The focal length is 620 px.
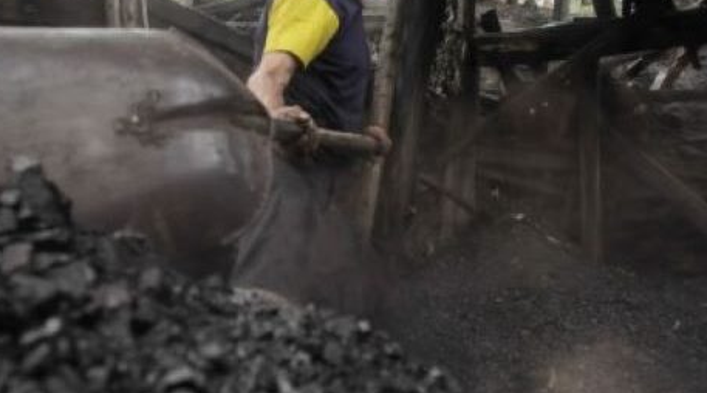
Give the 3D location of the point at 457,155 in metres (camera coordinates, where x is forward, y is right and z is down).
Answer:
(4.95, 0.80, -0.33)

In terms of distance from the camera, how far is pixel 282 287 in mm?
2048

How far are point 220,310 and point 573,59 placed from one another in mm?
4058

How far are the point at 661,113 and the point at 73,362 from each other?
6.19m

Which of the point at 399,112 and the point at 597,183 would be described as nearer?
the point at 399,112

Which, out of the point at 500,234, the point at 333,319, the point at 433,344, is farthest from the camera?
the point at 500,234

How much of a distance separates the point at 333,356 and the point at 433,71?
3899mm

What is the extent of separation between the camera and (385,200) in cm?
394

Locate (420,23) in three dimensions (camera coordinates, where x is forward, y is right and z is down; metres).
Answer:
(3.86, 0.41, -1.08)

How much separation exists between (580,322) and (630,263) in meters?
1.46

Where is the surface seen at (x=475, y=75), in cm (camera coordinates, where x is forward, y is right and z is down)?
(509, 98, -99)

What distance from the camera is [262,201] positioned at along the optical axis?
179 centimetres

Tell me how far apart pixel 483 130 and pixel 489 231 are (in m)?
0.79

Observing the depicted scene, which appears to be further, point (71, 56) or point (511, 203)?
point (511, 203)

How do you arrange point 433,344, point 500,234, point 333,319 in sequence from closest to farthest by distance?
point 333,319, point 433,344, point 500,234

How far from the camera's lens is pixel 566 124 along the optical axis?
5309 millimetres

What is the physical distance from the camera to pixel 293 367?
1.19 m

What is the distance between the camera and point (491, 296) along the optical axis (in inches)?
168

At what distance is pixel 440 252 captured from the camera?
4698 millimetres

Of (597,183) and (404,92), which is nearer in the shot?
(404,92)

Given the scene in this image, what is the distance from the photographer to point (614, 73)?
26.3 feet

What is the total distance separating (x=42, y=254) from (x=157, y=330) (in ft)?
0.89

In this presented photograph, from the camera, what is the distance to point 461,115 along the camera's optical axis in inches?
198
